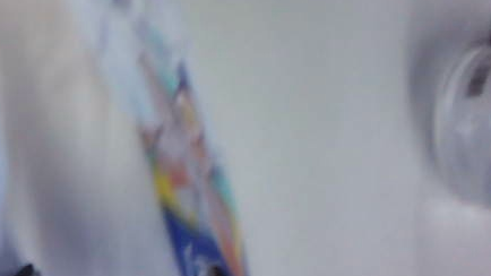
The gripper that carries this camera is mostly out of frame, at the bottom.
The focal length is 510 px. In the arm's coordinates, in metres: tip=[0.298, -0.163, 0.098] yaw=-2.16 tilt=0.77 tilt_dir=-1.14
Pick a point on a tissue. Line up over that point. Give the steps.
Tissue: pixel (50, 135)
Where the gripper would land: (34, 213)
Offset right in the image: about 0.003 m
Offset up in the image: about 0.024 m
Image right, in the arm's axes = (cos(yaw), sin(yaw)) = (cos(-2.16), sin(-2.16)) = (-0.556, -0.831)
Image up, in the arm's axes = (-sin(yaw), cos(yaw)) = (0.831, -0.556)
Move = offset right * image right + offset up * image up = 0.003 * (-0.556, -0.831) + 0.024 * (0.831, -0.556) = (0.018, -0.016) m
Target = tip + move = (0.298, -0.163) + (0.018, -0.016) = (0.316, -0.179) m
Distance to move = sqrt(0.018^2 + (-0.016)^2) = 0.024 m
Already lined up (within 0.02 m)? 0.024 >= 0.02, so no
